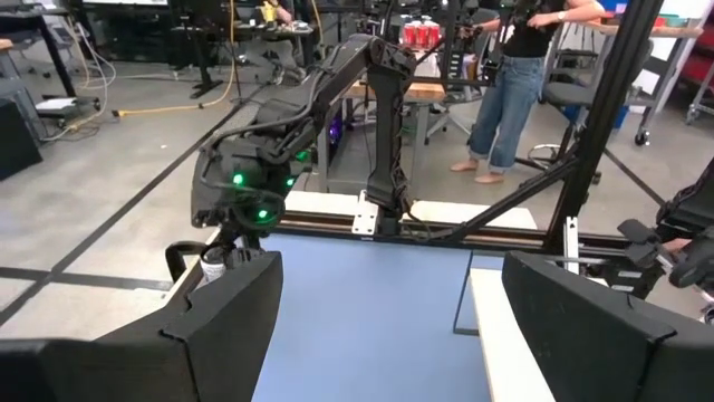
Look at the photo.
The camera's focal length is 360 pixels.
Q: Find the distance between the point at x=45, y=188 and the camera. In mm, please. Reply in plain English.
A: The range from the camera to the point at x=45, y=188 is 2419 mm.
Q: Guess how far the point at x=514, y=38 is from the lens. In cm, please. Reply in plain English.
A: From the lens, the point at x=514, y=38 is about 202.5 cm away.
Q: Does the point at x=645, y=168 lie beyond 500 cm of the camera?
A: No.
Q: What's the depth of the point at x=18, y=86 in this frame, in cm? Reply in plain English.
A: The camera sees the point at x=18, y=86 at a depth of 268.1 cm.
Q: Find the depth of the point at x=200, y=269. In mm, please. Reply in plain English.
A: The estimated depth of the point at x=200, y=269 from the camera is 729 mm.
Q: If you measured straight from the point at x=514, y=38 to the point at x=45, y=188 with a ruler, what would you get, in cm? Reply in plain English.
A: The distance of the point at x=514, y=38 from the point at x=45, y=188 is about 314.5 cm.
